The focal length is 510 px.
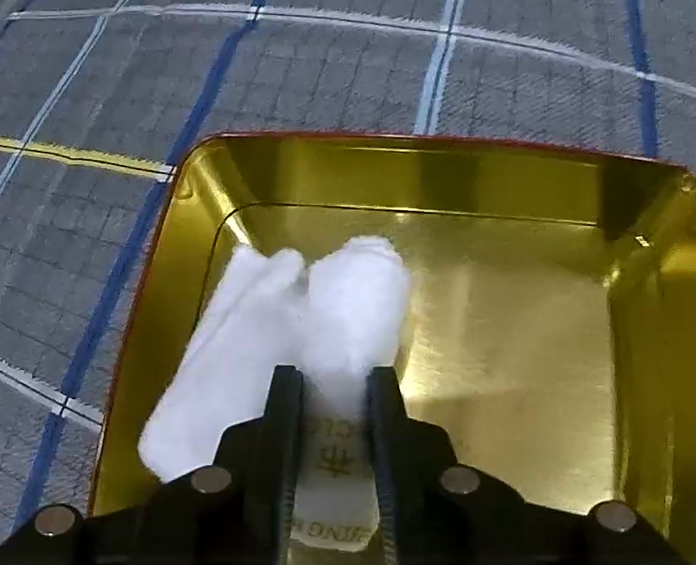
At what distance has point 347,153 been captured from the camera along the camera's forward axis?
0.519ft

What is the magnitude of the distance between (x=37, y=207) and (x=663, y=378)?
276 millimetres

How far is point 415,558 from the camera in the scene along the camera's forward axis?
0.065 meters

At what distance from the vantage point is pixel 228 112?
0.719ft

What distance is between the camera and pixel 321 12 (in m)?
0.238

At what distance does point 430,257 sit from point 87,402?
14.1cm

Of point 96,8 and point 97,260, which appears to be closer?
point 97,260

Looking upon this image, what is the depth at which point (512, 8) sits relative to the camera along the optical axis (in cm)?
22.8

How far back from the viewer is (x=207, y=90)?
22.6 centimetres

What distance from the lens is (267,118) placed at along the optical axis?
0.215 m

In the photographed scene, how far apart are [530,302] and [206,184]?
0.120 meters

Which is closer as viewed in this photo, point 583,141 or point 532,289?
point 532,289

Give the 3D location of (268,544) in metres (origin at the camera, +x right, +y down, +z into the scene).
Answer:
(-0.011, 0.038, 0.066)

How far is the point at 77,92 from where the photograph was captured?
23.9 centimetres

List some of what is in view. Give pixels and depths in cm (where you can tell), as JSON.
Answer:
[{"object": "white soft roll", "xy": [359, 286]}, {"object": "gold metal tray", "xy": [530, 319], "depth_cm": 17.2}]

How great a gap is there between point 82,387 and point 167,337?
6.2 centimetres

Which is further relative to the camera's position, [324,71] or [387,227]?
[324,71]

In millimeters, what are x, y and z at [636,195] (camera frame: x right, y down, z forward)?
(99, -28, 154)
